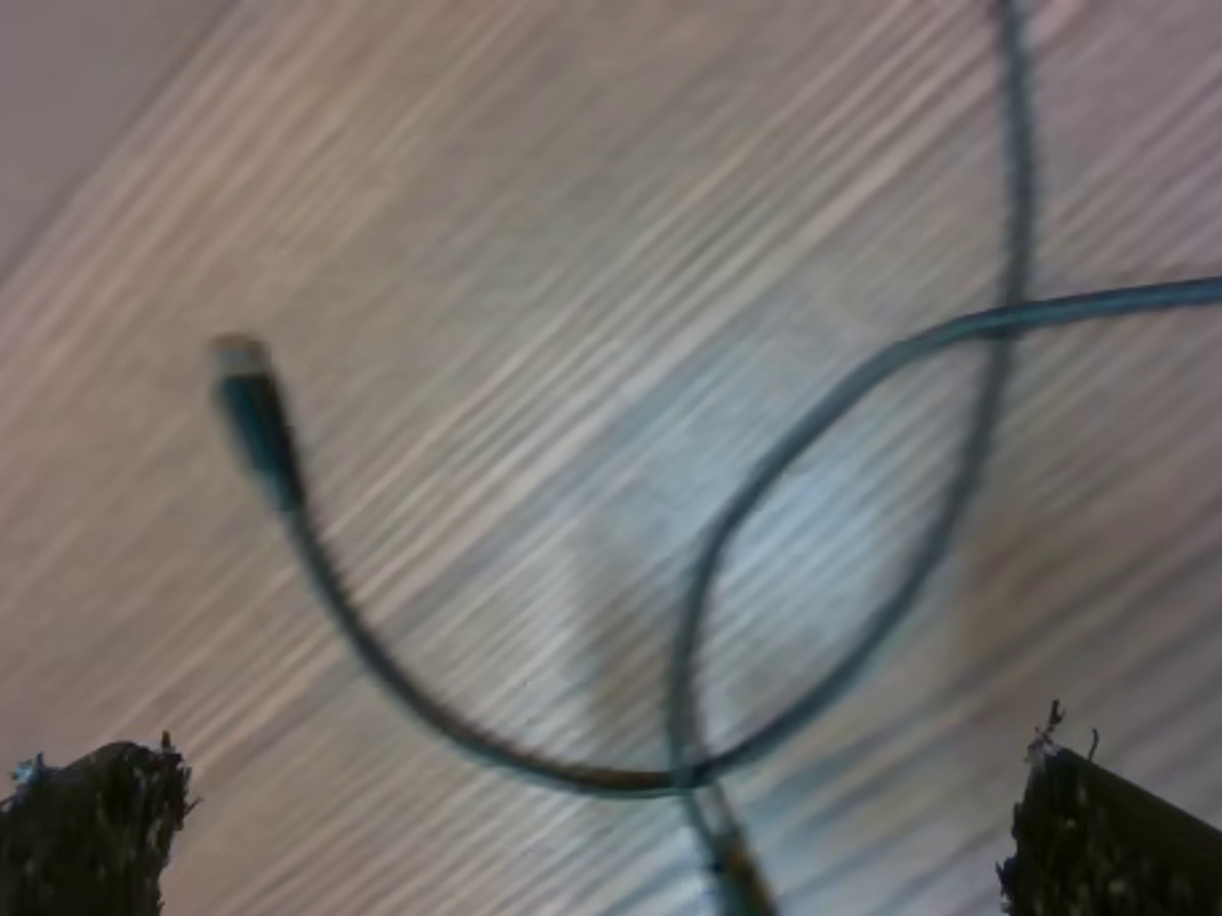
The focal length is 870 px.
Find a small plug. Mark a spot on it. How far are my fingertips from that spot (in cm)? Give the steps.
Where the fingertips would meet: at (603, 792), depth: about 9.5 cm
Small plug: at (248, 387), depth: about 23.1 cm
Ahead = object depth - fingertip depth = 23.1 - 9.5 = 13.6 cm
Right of the fingertips: about -9.5 cm
Down from the fingertips: about -5.8 cm
Straight-line distance = sqrt(ahead^2 + right^2 + down^2) = sqrt(13.6^2 + (-9.5)^2 + (-5.8)^2) = 17.6 cm
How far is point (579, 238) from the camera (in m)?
0.204
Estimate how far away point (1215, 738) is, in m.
0.159
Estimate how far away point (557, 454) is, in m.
0.202
